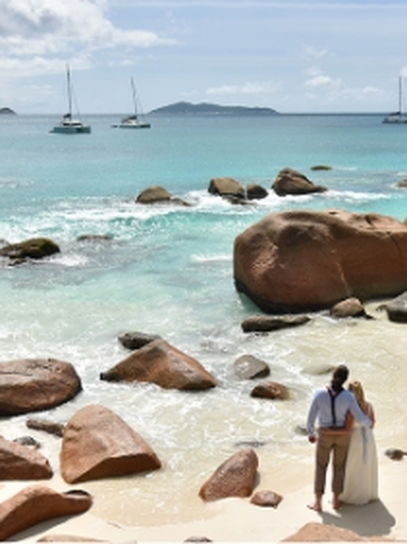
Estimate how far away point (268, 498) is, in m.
7.852
